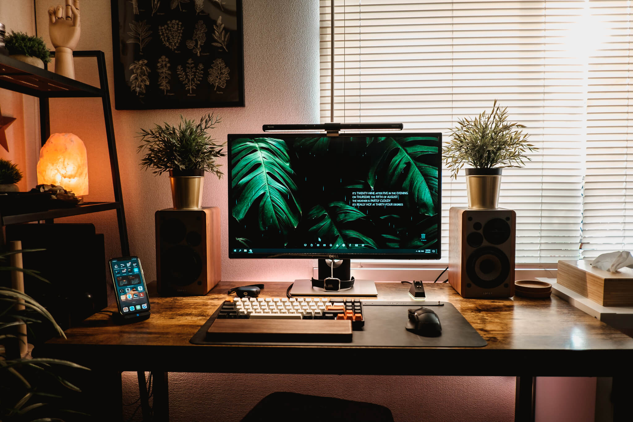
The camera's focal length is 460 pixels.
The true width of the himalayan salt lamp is 0.15 metres.
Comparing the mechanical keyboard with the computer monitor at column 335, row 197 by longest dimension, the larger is the computer monitor.
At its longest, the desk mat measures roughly 0.62 metres.
